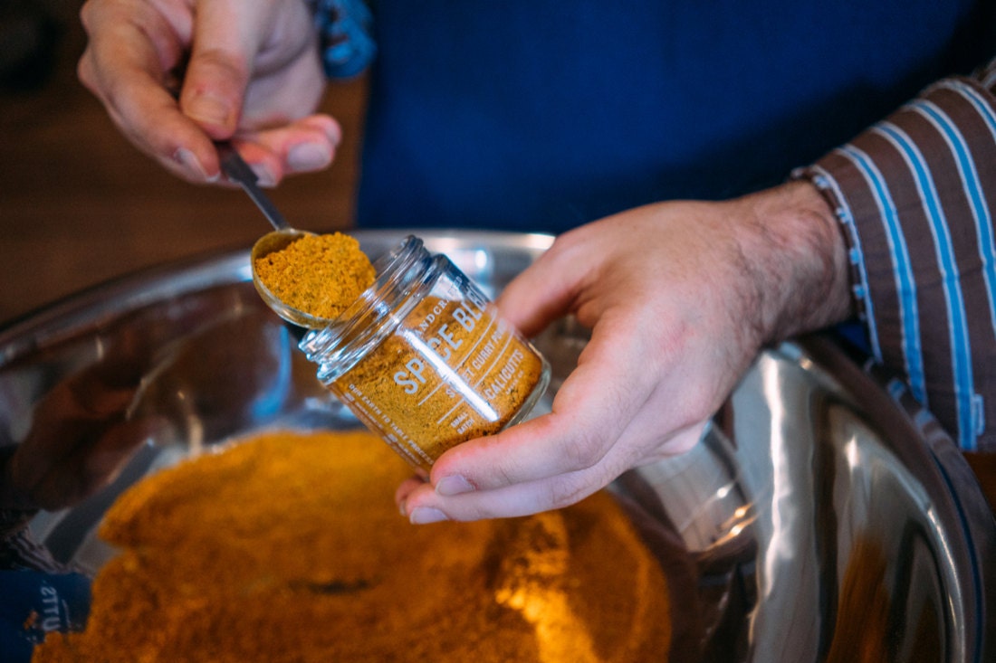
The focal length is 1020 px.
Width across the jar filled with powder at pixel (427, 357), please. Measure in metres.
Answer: roughly 0.057 m
